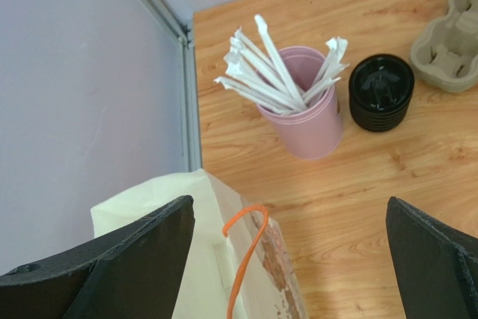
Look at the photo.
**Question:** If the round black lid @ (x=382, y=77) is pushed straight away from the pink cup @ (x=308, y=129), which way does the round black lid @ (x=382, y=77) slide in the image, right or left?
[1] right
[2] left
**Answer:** 1

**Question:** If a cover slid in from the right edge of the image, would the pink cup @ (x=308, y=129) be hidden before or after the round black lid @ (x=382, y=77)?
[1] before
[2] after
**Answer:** 2

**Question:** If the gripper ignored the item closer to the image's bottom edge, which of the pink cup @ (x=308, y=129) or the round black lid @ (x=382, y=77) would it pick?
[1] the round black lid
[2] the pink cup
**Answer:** 1

